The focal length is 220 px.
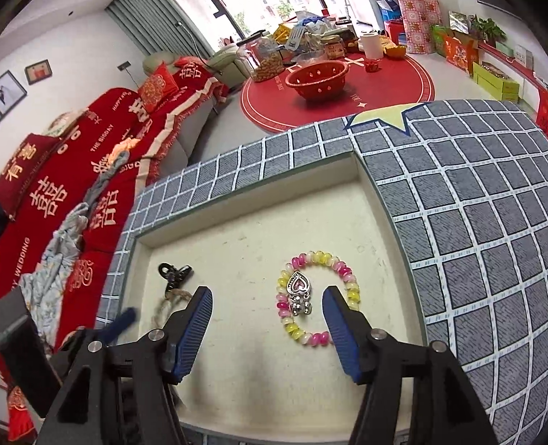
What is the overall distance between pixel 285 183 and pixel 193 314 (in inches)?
5.80

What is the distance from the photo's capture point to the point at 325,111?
0.497 meters

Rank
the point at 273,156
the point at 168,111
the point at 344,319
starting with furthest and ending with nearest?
the point at 168,111
the point at 273,156
the point at 344,319

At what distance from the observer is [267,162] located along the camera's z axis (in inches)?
11.00

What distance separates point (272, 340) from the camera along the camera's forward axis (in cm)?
15.3

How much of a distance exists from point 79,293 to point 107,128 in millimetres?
1371

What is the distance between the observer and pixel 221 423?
0.123 meters

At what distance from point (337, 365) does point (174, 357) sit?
0.111 meters

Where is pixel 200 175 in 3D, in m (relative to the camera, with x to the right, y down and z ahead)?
(-0.116, -0.075, 0.335)

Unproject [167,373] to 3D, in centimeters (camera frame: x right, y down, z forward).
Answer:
(-3.7, 5.2, 5.7)

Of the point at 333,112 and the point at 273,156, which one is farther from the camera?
the point at 333,112

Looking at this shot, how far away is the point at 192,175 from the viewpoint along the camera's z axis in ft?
1.130

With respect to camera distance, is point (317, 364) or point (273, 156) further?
point (273, 156)

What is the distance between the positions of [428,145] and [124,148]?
4.640 feet

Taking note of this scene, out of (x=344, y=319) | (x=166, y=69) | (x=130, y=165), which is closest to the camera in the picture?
(x=344, y=319)

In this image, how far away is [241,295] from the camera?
18.4 centimetres

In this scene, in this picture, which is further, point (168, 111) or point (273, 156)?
point (168, 111)

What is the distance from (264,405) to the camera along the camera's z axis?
0.124 m

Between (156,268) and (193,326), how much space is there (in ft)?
0.682

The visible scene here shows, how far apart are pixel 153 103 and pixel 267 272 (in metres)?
2.049

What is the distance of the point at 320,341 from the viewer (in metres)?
0.135

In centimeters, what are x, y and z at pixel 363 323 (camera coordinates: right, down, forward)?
(3.8, 4.2, 8.2)

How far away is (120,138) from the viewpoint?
4.360 feet
